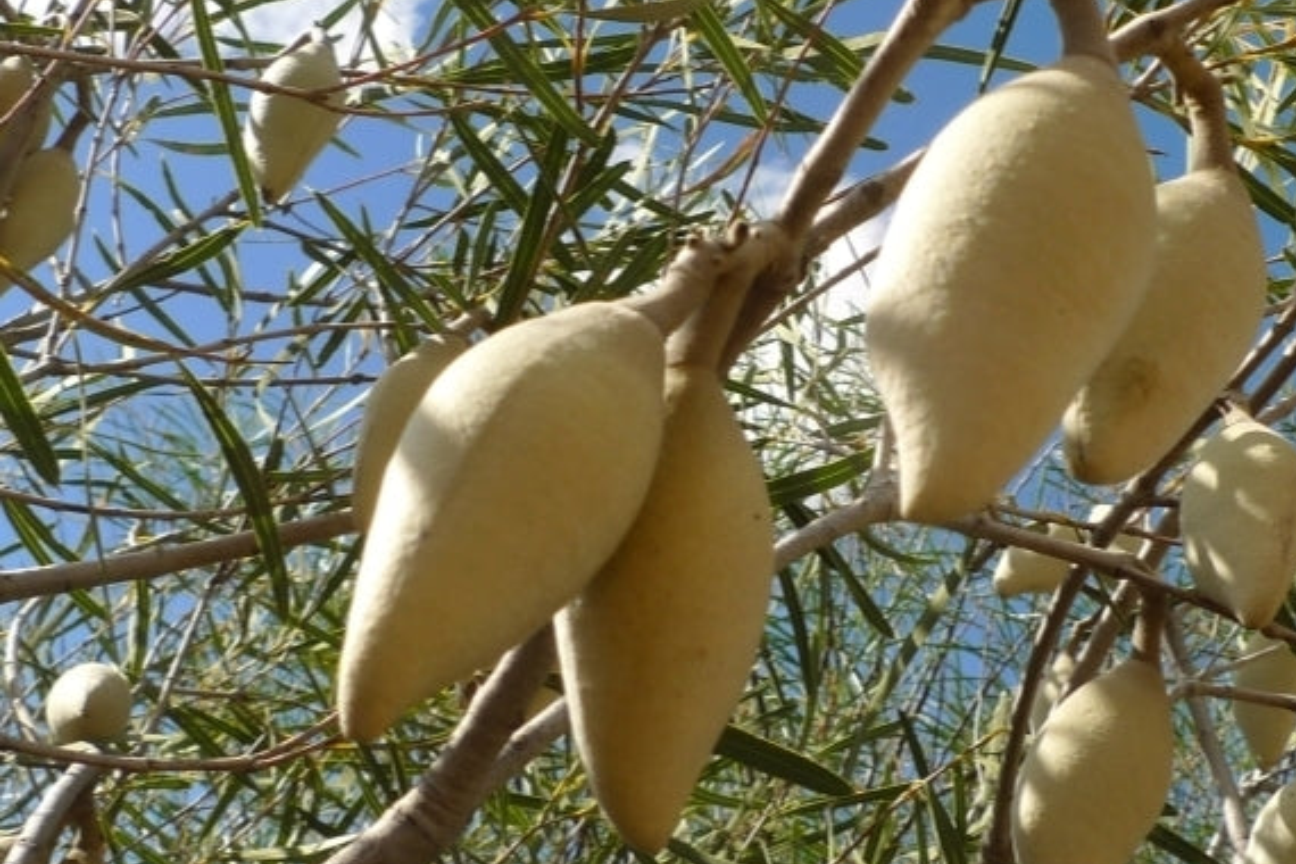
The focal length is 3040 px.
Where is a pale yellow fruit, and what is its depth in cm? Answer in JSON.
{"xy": [671, 619], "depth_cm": 45.1}
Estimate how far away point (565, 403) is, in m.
0.436
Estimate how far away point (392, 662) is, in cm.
42.8
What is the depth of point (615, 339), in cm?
45.0
